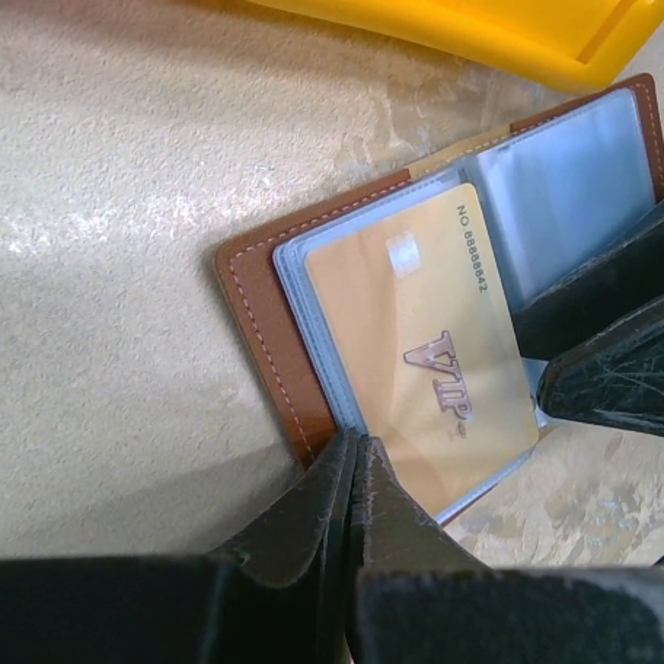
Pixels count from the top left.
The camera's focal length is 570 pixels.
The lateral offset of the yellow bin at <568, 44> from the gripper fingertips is 0.055 metres to the right.
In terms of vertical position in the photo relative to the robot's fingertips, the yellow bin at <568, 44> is further up.
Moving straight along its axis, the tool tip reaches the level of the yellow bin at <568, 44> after 0.075 metres.
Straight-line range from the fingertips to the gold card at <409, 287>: 0.044 metres.
